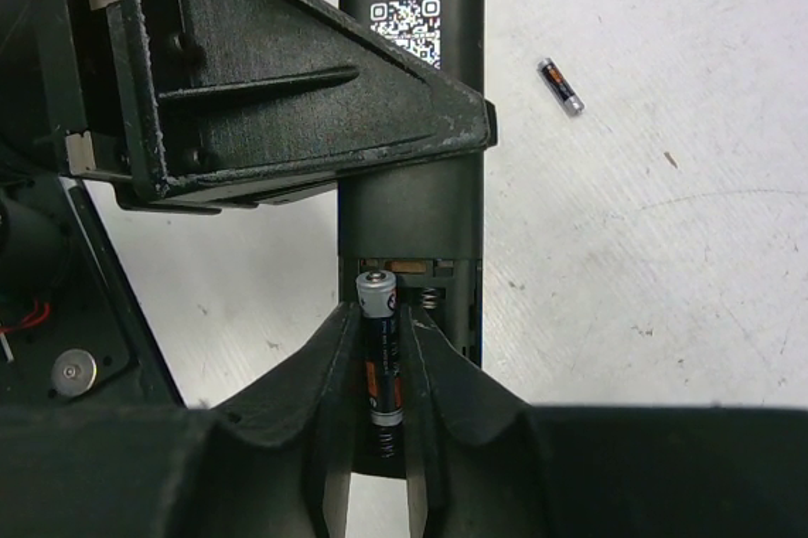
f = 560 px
[request] If I'm looking through this camera, how far away is the remote near [412, 214]?
[reply] Maybe 14.4 cm.
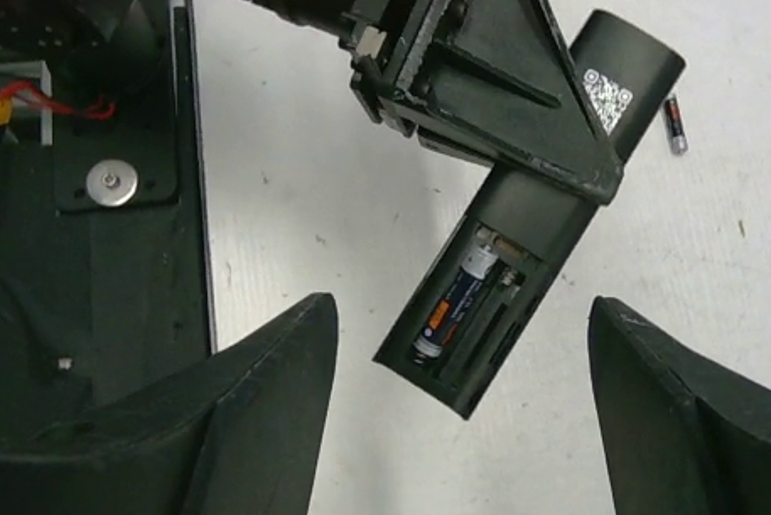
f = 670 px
[request] If I'm looking through this camera, how far away is the black remote control near [532, 230]?
[reply] Maybe 23.0 cm.
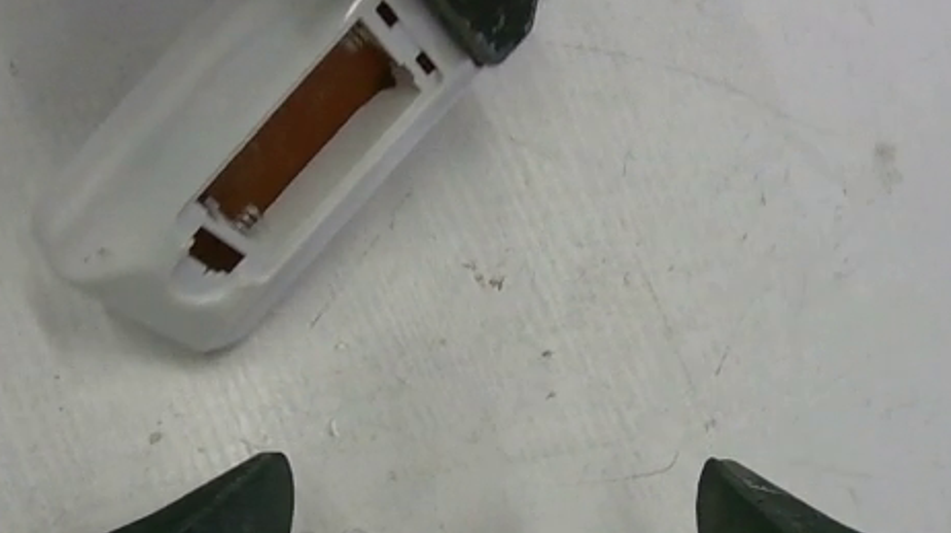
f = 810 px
[request] If I'm looking through this camera, how far away is the remote near [165, 194]?
[reply] Maybe 14.3 cm.
